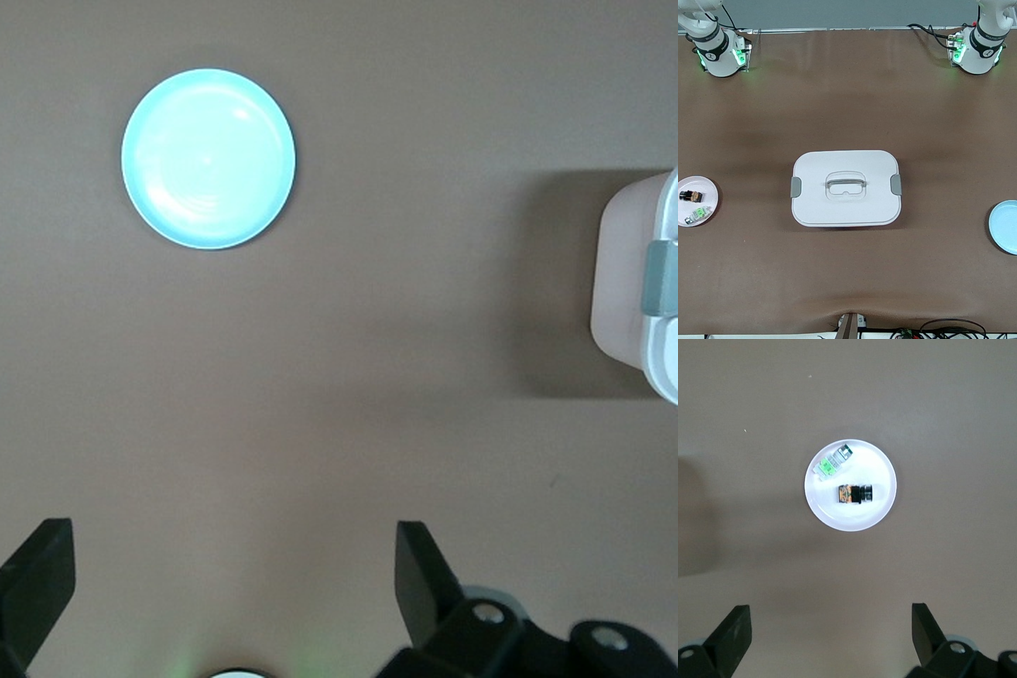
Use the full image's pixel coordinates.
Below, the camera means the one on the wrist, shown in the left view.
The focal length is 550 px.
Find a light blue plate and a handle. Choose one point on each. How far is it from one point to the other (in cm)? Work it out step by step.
Light blue plate: at (208, 158), depth ≈ 59.1 cm
Handle: at (674, 295), depth ≈ 46.2 cm
Offset in the image plane ≈ 44.1 cm
Depth offset = 59.1 − 46.2 = 12.9 cm
Straight-line distance = √(offset in the image plane² + depth offset²) = √(44.1² + 12.9²) = 45.9 cm
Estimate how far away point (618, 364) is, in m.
0.633
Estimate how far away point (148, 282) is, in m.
0.622
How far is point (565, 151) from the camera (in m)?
0.593
